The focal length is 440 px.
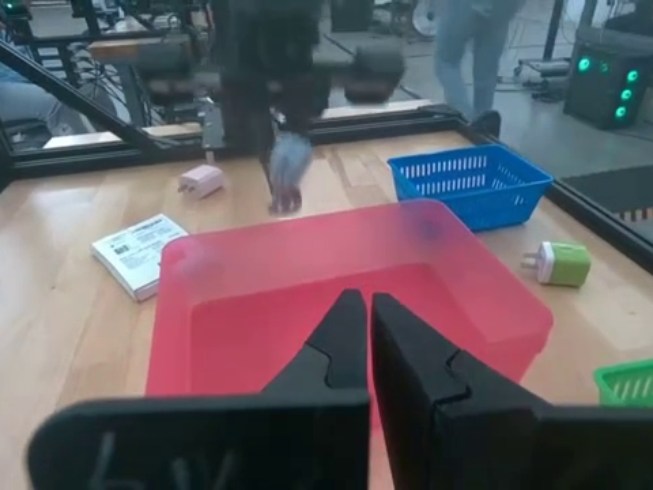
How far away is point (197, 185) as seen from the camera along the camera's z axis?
1.907 feet

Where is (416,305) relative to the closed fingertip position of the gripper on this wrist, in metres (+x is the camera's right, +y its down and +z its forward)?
(0.069, 0.036, 0.288)

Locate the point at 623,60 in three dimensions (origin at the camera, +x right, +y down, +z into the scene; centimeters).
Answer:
(204.6, -126.9, 297.2)

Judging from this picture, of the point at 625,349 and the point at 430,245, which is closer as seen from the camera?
the point at 625,349

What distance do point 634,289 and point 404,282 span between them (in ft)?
0.697

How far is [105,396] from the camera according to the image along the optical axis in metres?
0.327

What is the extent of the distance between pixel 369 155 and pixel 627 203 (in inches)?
86.21

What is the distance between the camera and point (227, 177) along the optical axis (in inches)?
25.23

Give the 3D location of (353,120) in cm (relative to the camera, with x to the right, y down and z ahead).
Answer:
(4.7, -21.9, 77.7)

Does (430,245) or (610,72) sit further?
(610,72)

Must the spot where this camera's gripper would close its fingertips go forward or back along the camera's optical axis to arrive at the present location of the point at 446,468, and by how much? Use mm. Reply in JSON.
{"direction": "back", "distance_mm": 52}

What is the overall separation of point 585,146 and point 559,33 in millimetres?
1223

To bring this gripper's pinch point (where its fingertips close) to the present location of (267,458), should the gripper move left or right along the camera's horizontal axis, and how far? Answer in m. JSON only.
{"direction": "left", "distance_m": 0.017}

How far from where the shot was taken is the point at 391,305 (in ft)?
0.309

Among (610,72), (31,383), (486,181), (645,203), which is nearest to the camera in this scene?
(31,383)

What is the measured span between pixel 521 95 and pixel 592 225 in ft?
12.741

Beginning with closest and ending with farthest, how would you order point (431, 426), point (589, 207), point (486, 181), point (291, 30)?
point (431, 426)
point (291, 30)
point (589, 207)
point (486, 181)

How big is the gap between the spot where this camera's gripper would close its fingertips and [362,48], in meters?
0.256

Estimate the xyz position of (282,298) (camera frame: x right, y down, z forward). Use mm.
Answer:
(-41, 50, 411)

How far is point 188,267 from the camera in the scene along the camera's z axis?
1.277 feet

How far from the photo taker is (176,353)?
1.065ft

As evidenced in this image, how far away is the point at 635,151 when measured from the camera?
2.823 meters

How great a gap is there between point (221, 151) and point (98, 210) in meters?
0.208

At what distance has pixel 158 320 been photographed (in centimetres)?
29.6

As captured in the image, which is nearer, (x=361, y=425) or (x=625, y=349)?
(x=361, y=425)

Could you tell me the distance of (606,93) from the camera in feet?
10.198

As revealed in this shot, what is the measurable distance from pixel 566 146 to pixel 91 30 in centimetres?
282.2
